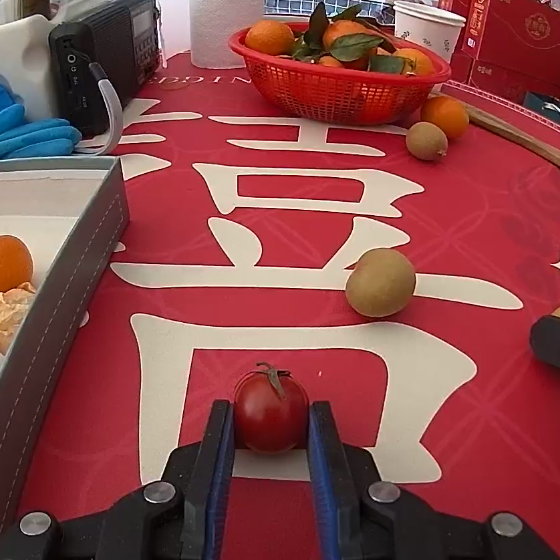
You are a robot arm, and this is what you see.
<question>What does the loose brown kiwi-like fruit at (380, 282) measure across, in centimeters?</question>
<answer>2.8</answer>
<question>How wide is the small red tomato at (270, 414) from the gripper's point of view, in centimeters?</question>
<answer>2.2</answer>
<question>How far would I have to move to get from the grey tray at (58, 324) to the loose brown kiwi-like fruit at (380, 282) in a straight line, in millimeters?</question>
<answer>116</answer>
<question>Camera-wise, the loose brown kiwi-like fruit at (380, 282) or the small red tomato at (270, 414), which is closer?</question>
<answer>small red tomato</answer>
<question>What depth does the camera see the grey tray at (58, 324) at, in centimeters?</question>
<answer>13.1</answer>
